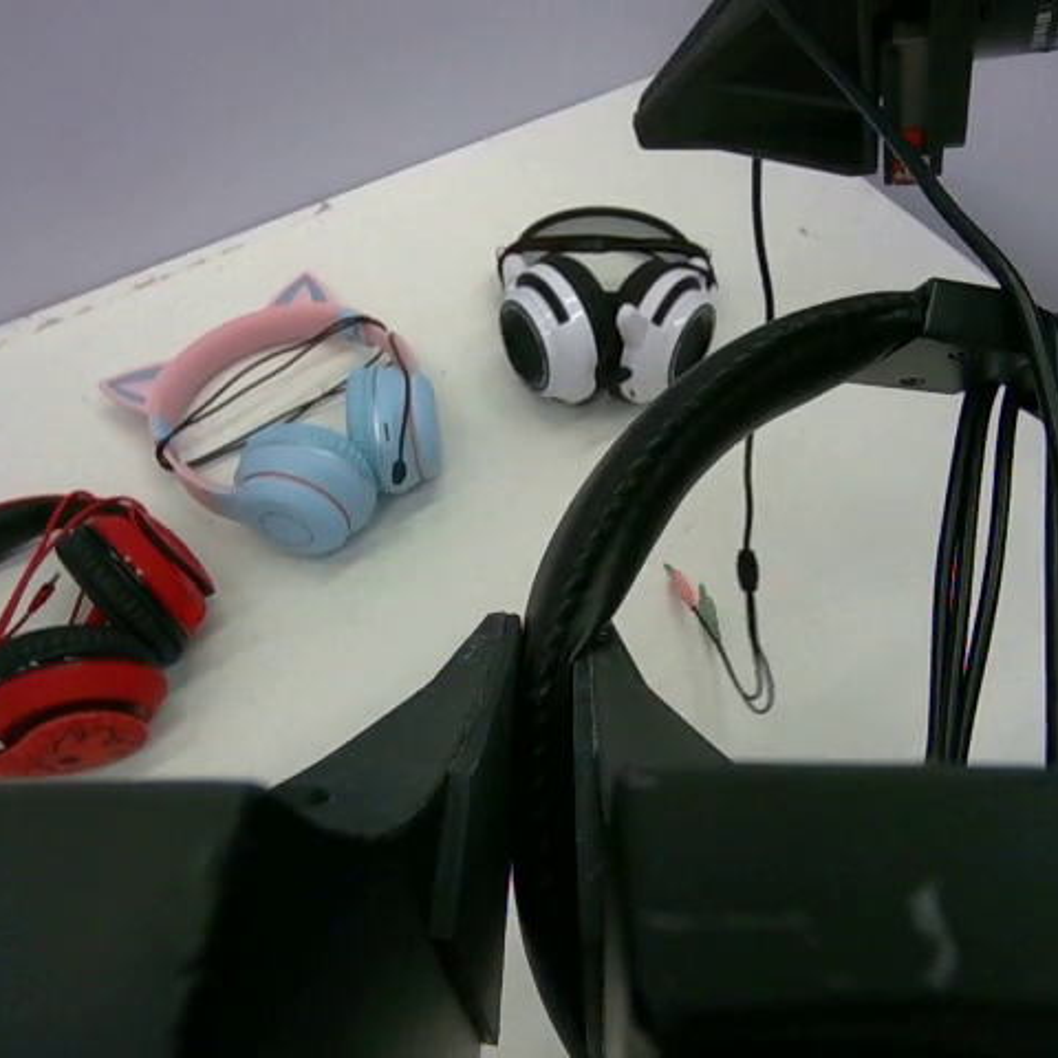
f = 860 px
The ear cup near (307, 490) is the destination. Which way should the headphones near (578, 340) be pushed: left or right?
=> left
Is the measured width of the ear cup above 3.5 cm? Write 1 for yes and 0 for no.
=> 1
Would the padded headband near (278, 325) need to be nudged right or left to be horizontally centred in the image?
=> right
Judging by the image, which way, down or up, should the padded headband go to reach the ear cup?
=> down
